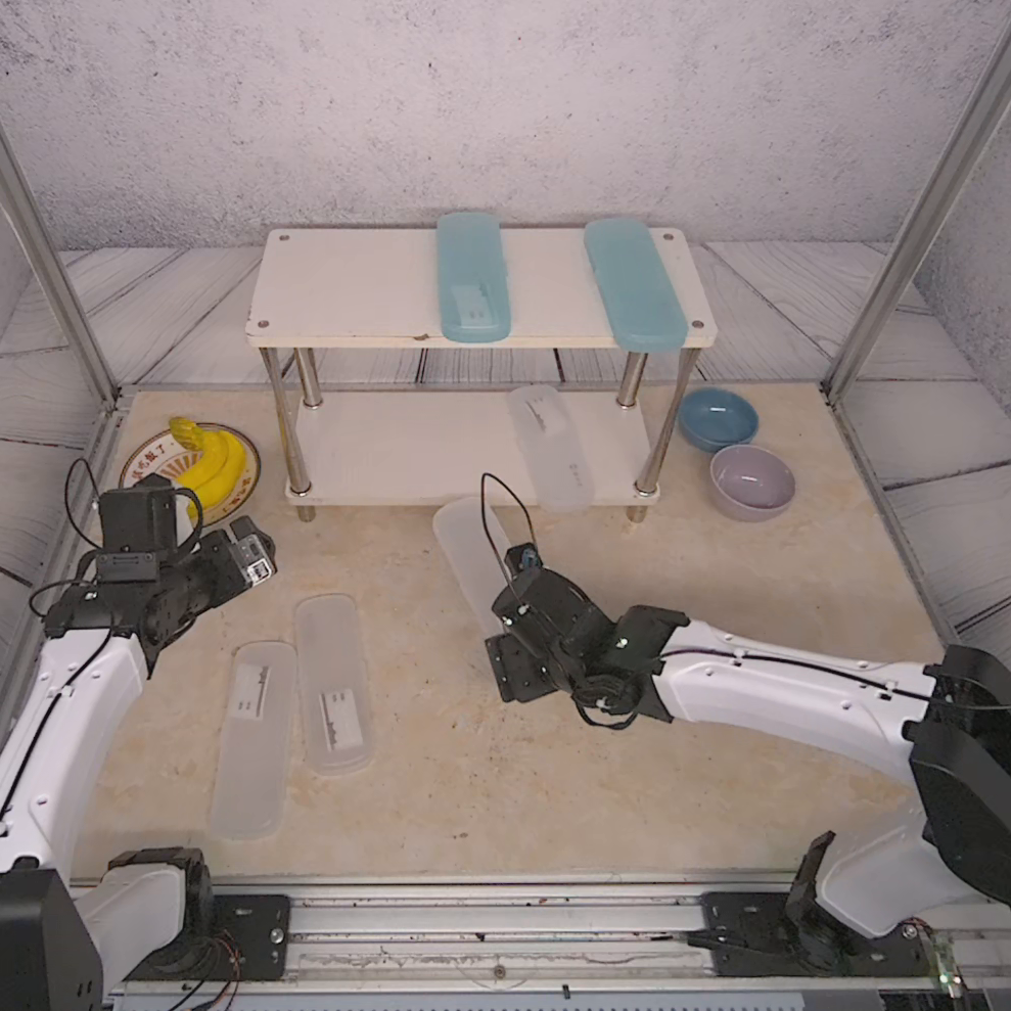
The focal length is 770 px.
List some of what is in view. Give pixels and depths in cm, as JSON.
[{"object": "lilac ceramic bowl", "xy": [748, 481], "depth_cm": 108.1}, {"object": "yellow toy banana bunch", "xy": [215, 467], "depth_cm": 106.5}, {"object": "blue ceramic bowl", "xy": [713, 419], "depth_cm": 116.9}, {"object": "decorated round plate", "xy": [158, 453], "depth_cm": 114.5}]
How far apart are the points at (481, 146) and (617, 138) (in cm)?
16.9
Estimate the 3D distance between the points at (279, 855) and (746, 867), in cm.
48.2
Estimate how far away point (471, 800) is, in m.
0.837
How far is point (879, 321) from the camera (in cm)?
113.6
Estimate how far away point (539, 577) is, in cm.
66.6
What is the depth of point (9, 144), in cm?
95.8
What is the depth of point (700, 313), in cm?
82.8
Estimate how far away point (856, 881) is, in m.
0.592
